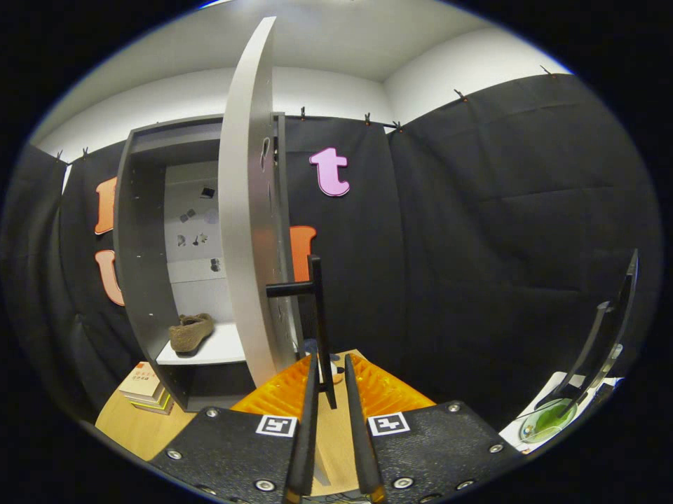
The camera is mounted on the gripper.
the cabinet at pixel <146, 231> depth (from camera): 16.7 inches
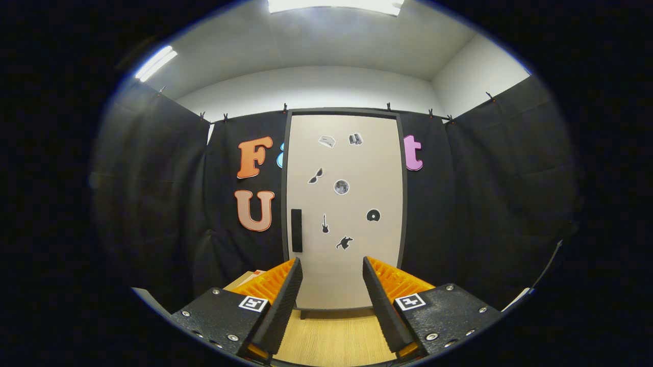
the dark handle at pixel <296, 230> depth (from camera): 17.3 inches
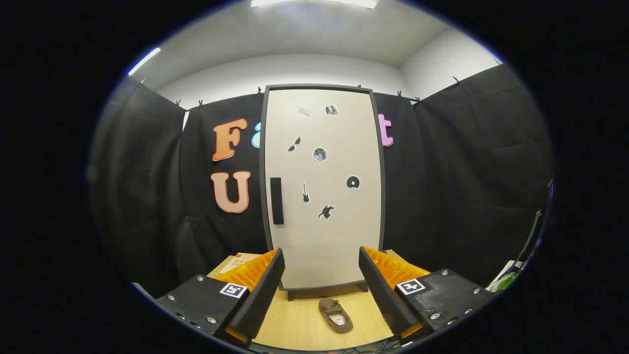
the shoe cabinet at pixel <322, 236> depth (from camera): 19.3 inches
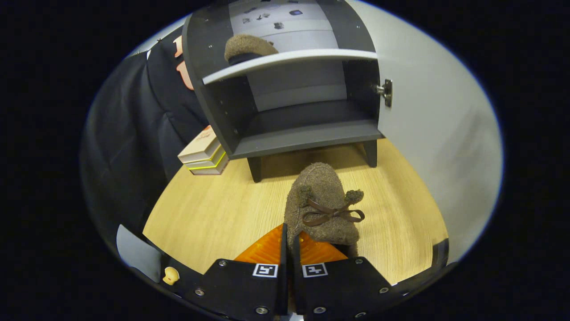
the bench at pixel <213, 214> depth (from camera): 10.6 inches
